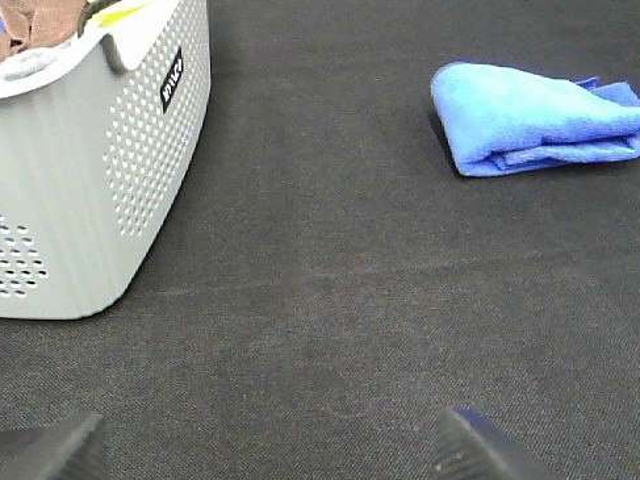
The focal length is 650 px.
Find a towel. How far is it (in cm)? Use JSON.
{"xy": [544, 119], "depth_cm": 50.9}
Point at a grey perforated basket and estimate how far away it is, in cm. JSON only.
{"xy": [47, 197], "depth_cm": 36.0}
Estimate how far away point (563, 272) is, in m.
0.47
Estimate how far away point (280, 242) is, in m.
0.50
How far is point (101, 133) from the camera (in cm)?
37.0
